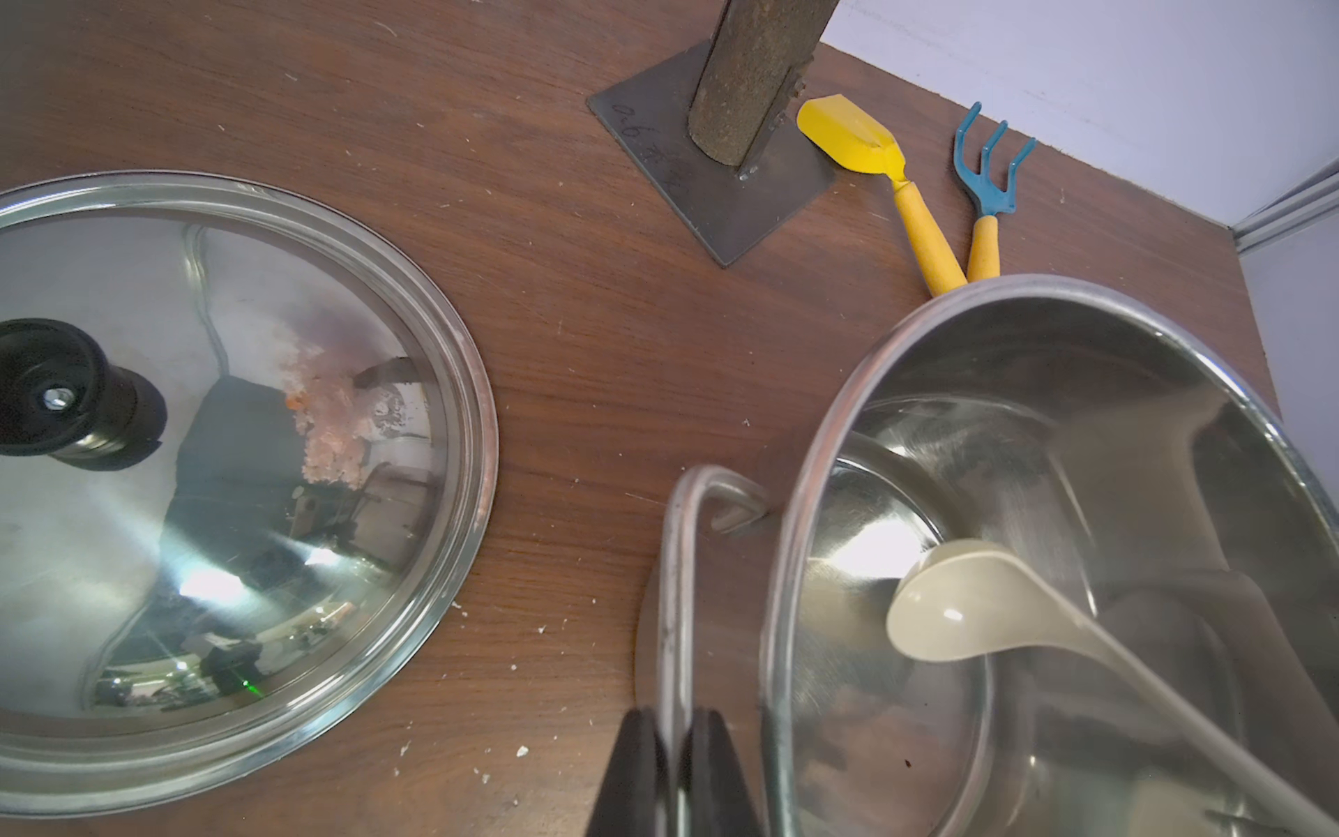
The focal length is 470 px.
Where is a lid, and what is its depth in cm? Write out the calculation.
Position in the image: (248, 420)
Endpoints: (248, 183), (248, 771)
Size in the image = 771 − 183 = 588 px
Physical size ≈ 27.1 cm
Distance = focal length × physical size ÷ size in the image = 470 × 27.1 ÷ 588 = 21.7 cm
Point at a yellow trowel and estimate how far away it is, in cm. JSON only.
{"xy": [834, 123], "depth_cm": 39.6}
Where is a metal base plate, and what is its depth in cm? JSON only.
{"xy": [732, 210], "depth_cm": 37.2}
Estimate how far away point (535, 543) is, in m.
0.260
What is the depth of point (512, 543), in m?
0.256
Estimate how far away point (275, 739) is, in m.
0.200
